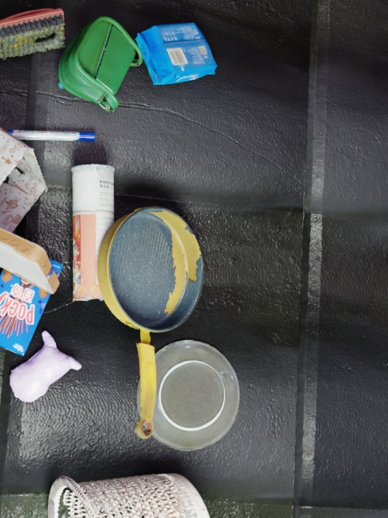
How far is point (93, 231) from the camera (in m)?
1.145
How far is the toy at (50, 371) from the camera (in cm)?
115.6
